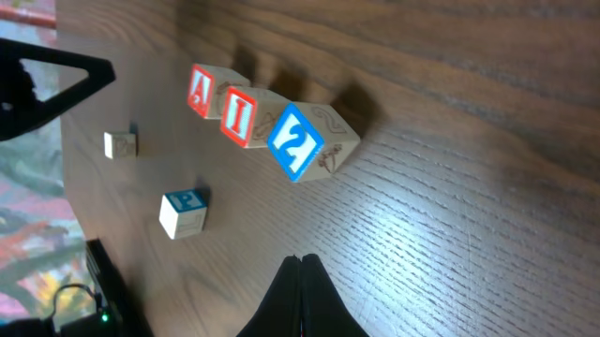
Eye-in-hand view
How far is the drawing at x=334, y=126 from me, looking through this camera? Approximately 14.9cm
How wide must the gripper open to fit around the block at x=313, y=140? Approximately 4.1cm
What's farther from the viewpoint: the cube at x=255, y=106 or the block at x=313, y=140? The cube
If you measured straight from the cube at x=255, y=106 to the block at x=313, y=140 with a ruler, what would you get? Approximately 4.6cm
